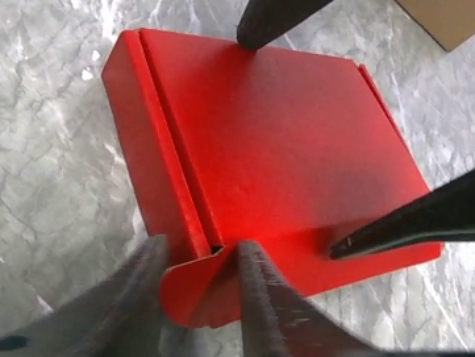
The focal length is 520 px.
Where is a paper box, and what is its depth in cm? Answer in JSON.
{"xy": [276, 135], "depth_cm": 18.2}
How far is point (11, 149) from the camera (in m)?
0.153
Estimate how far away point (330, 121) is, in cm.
20.5
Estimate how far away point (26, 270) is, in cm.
14.0
